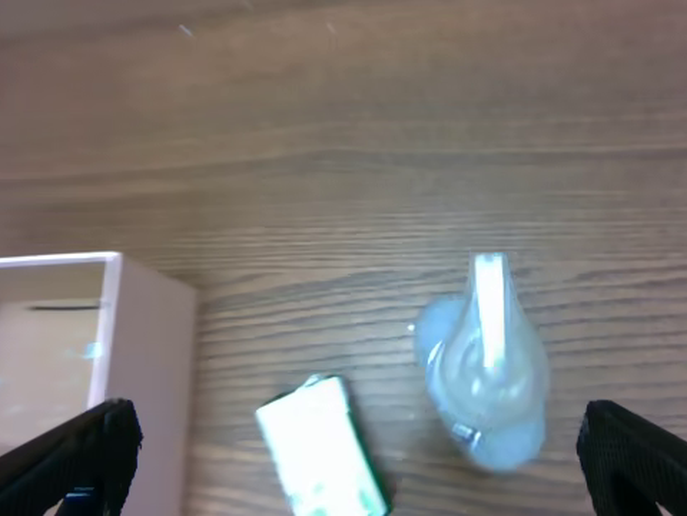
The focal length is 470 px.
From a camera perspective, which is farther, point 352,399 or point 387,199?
point 387,199

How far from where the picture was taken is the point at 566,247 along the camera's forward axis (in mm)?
313

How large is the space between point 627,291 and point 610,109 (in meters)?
0.136

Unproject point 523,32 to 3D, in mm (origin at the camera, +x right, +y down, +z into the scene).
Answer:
(144, -181, 367)

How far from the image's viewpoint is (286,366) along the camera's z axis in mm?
327

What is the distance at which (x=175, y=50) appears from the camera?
0.429m

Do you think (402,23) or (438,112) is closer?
(438,112)

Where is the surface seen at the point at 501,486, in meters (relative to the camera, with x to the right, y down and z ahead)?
(0.097, 0.140, 0.281)

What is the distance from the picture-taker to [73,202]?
40.1cm

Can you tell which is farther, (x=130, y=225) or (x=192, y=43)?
(x=192, y=43)

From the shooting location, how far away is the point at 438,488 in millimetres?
287

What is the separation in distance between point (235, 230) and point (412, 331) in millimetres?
158

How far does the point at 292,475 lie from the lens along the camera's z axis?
11.05 inches

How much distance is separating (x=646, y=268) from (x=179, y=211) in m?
0.345

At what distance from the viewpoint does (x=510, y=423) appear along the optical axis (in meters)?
0.187

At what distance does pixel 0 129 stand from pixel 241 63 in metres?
0.241

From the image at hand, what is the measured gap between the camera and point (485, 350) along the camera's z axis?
0.510 ft

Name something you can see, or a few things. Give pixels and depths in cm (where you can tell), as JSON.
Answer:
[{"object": "packet", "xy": [325, 447], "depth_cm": 28.1}, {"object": "clear small bottle", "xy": [484, 364]}]
